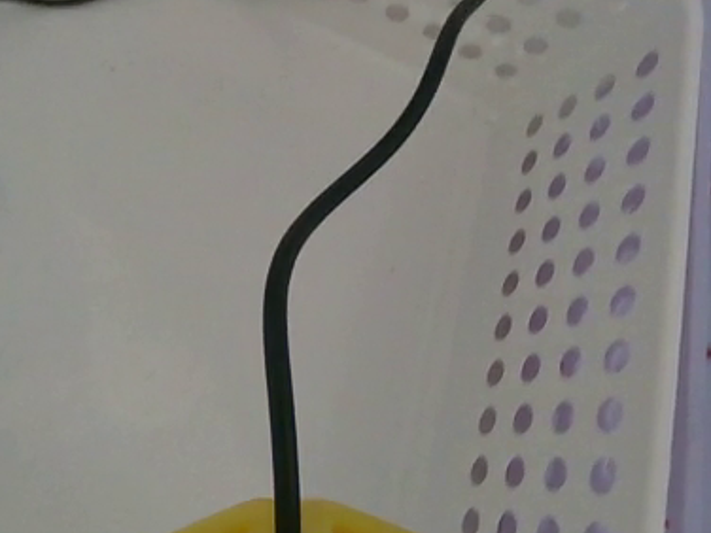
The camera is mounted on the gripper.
### please estimate depth for the spot at pixel (689, 333)
(Unit: centimetres)
18.6 cm

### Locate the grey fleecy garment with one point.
not in this picture

